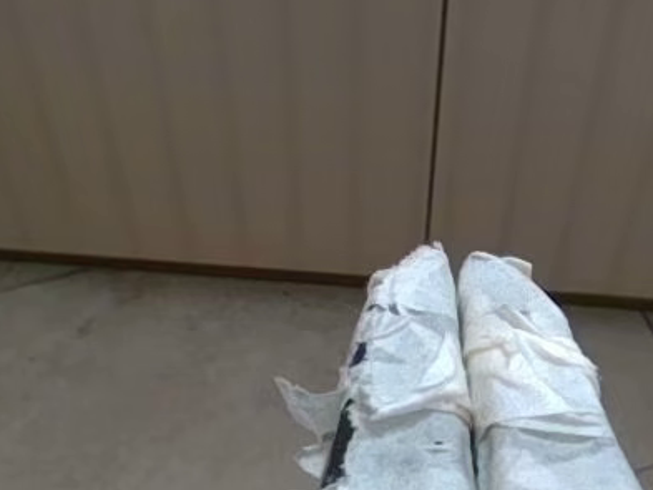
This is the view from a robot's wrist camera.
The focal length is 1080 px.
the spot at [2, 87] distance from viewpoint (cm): 80
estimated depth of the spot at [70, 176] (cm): 86
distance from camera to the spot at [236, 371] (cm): 91
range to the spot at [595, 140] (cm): 77
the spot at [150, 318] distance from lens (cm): 95
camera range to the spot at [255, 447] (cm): 86
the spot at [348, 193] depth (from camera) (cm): 84
